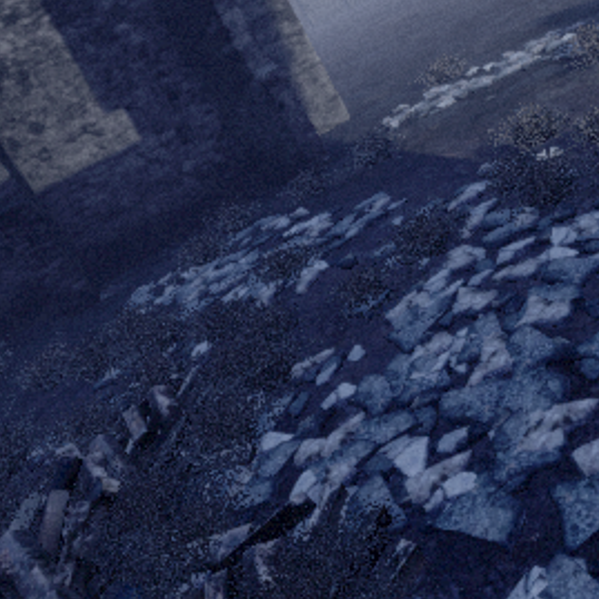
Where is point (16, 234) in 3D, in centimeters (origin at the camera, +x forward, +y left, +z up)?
(1406, 483, 130)

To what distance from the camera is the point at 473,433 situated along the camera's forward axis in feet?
17.2

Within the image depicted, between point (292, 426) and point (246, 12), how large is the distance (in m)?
13.2

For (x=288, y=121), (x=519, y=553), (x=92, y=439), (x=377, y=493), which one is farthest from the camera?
(x=288, y=121)

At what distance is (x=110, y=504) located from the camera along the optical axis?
6.47 meters

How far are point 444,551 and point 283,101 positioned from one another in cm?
1125

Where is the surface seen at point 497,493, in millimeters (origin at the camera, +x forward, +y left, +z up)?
(4583, -1280, -1205)

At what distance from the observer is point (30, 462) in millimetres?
9287

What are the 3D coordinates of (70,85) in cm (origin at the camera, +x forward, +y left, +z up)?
(1465, 430, 425)

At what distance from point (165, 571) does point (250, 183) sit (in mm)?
11168

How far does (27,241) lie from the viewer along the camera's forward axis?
556 inches

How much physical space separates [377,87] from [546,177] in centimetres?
1383

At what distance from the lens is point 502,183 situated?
28.8 ft

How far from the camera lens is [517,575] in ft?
13.6

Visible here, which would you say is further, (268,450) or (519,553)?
(268,450)

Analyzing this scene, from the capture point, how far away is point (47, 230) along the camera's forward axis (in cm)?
1420

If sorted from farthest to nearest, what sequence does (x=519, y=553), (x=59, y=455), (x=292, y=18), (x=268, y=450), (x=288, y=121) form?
(x=292, y=18), (x=288, y=121), (x=59, y=455), (x=268, y=450), (x=519, y=553)

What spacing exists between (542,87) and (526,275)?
6.73 metres

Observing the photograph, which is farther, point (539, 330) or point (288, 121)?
point (288, 121)

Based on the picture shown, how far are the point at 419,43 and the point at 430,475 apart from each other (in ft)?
73.0

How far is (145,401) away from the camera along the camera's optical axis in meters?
8.70

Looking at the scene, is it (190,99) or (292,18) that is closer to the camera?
(190,99)

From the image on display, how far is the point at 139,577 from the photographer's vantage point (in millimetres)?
6076
